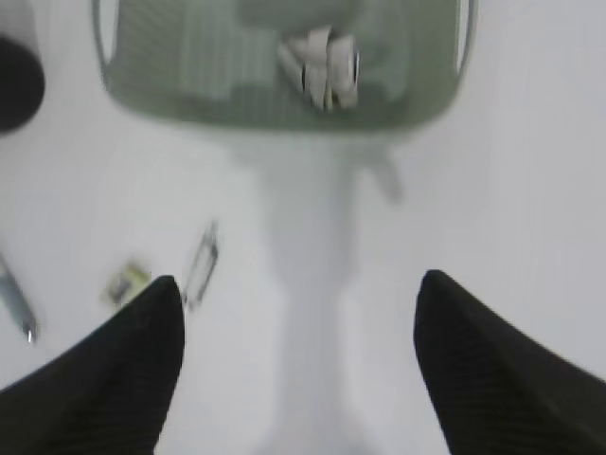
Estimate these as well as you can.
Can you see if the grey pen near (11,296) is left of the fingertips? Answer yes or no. yes
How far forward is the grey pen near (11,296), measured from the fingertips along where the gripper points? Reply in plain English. Projected onto the approach axis, the distance from the fingertips to the grey pen near (11,296) comes to 19.3 cm.
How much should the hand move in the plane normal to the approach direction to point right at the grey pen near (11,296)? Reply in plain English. The sideways and vertical offset from the gripper's axis to the grey pen near (11,296) is 20.9 cm to the left and 12.7 cm down.
